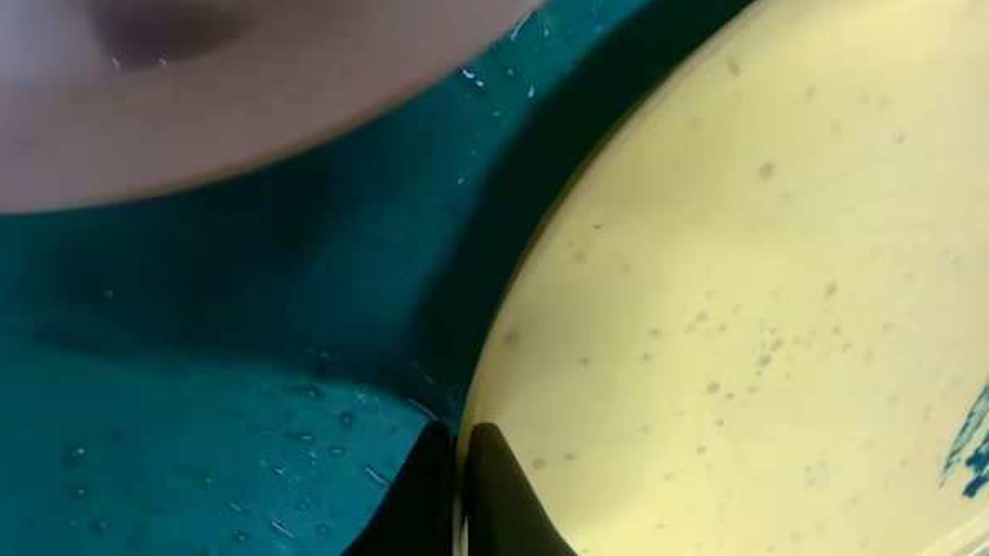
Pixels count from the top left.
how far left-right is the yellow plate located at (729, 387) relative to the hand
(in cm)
right: 5.8 cm
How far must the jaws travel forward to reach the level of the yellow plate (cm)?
around 1.9 cm
